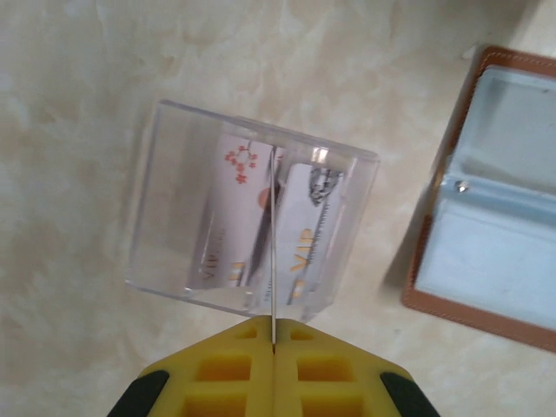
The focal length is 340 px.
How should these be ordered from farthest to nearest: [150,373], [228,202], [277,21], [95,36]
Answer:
[95,36] → [277,21] → [228,202] → [150,373]

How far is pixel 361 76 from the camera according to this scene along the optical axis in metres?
0.21

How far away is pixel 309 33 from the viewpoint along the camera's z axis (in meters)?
0.21

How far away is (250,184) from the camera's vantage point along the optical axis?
18.7 cm

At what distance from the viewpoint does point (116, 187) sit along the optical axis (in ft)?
0.81

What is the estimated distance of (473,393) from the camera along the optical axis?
22.8cm

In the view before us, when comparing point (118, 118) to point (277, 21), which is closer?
point (277, 21)

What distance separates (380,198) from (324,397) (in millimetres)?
175

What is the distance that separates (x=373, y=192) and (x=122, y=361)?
0.24 m

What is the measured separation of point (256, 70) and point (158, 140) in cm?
8.2

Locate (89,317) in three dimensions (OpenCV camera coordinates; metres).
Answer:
(-0.147, 0.085, 0.272)

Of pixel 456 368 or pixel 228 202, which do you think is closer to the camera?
pixel 228 202

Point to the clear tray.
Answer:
(169, 192)

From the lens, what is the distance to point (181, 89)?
8.92 inches

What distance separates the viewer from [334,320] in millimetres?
236

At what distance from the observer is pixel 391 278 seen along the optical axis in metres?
0.22

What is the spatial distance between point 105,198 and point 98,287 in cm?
7.2

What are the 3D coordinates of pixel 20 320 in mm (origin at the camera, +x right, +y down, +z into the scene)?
(-212, 92, 285)

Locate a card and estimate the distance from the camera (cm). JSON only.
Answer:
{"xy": [296, 215], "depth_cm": 18.9}
